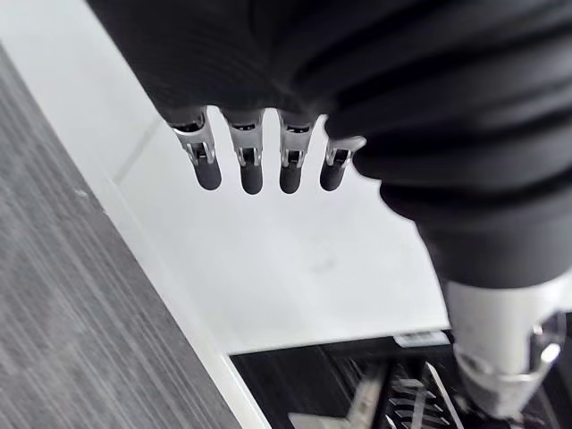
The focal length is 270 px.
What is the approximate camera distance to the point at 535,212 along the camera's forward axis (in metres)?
0.062

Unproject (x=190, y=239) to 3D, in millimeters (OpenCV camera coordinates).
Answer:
(-182, 31, 486)

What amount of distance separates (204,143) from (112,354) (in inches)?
23.34

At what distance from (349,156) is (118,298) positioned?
2.081 feet

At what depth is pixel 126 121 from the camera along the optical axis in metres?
0.446

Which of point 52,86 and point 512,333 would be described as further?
point 52,86

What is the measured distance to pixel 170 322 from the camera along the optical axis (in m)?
0.639

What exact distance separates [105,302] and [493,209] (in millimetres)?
681

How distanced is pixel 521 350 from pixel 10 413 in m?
0.661

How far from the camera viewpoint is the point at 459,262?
2.95 inches

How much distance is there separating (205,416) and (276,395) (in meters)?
0.194

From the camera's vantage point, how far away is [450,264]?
0.263 ft

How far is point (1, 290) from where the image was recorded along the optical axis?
17.93 inches

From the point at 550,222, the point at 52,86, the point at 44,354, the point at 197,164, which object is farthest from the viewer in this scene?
the point at 52,86

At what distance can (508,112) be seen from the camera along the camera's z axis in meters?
0.052

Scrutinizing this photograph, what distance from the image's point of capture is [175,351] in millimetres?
626

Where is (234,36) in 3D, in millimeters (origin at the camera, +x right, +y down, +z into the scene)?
(-13, -42, 61)

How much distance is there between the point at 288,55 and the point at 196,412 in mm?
753

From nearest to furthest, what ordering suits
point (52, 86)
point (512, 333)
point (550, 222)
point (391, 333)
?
point (550, 222), point (512, 333), point (391, 333), point (52, 86)

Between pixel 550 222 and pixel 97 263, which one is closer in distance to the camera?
pixel 550 222

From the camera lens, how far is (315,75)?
0.202ft

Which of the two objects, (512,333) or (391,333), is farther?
(391,333)

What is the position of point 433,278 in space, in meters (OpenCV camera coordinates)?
(0.152, 0.061, 0.292)
